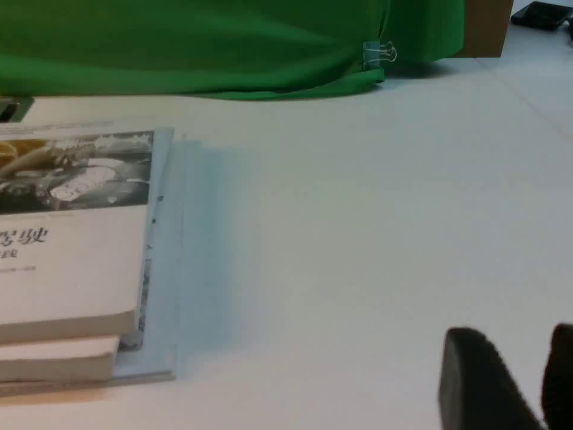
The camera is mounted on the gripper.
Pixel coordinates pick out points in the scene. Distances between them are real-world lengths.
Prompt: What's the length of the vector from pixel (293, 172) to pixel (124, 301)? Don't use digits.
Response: Twenty-one centimetres

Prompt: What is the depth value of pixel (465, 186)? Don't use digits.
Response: Forty-four centimetres

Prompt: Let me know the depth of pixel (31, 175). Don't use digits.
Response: Forty centimetres

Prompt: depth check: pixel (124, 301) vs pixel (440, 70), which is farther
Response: Pixel (440, 70)

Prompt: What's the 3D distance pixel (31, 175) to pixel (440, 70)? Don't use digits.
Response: Forty-eight centimetres

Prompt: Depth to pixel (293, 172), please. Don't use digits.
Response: Forty-seven centimetres

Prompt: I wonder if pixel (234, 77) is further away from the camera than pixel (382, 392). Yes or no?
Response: Yes

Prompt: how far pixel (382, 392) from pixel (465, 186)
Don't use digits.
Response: Twenty-two centimetres

